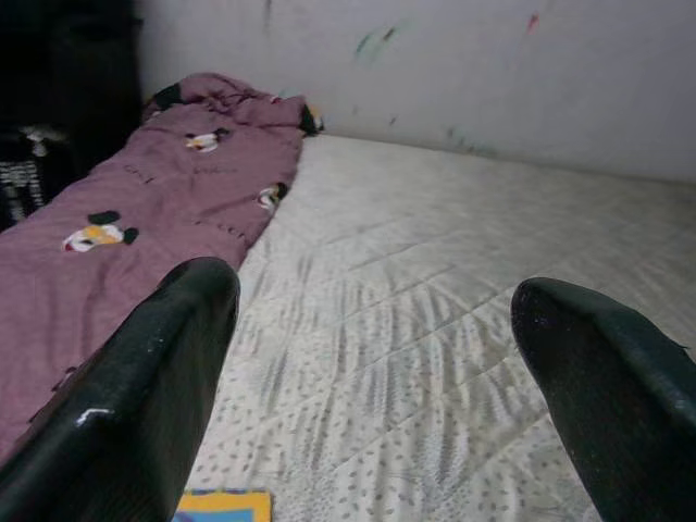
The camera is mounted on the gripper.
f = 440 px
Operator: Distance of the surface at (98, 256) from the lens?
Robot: 705 mm
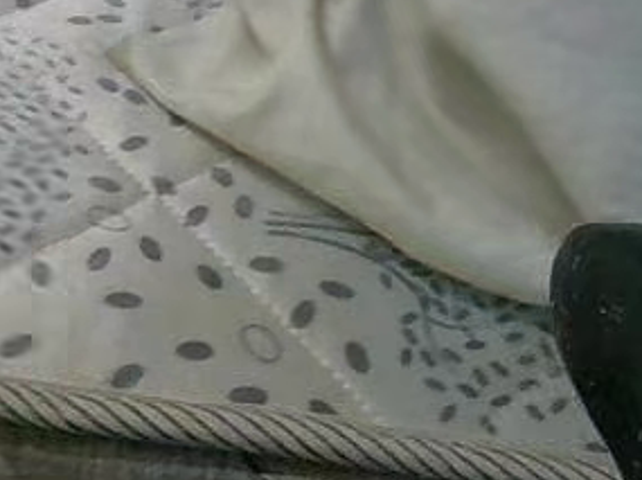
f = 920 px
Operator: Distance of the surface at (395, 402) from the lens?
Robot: 227 mm
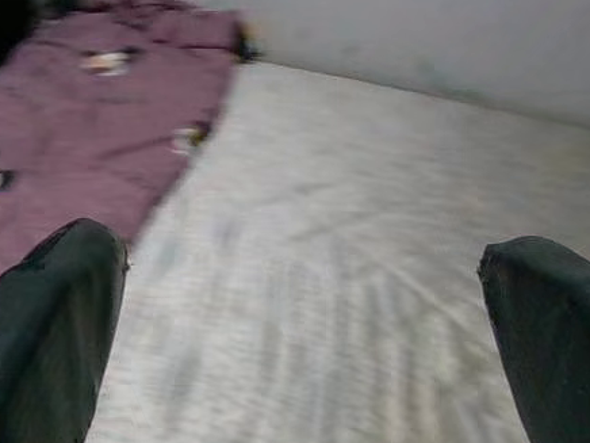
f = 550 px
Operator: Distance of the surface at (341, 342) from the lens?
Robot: 612 mm
